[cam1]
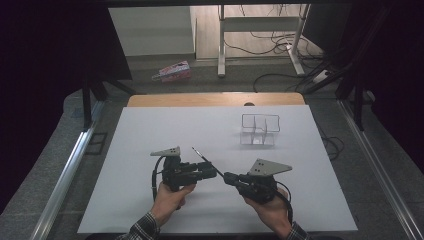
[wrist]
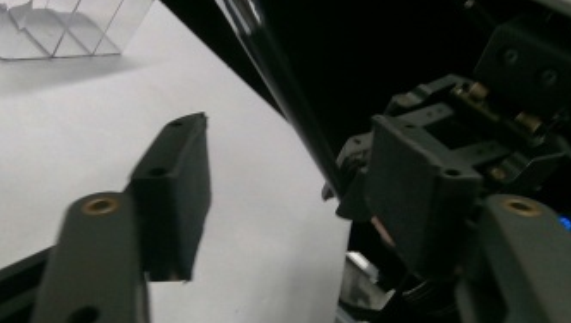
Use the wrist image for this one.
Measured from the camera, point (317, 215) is 41.0 centimeters away.
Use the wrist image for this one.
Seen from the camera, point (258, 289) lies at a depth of 26.3 centimeters.
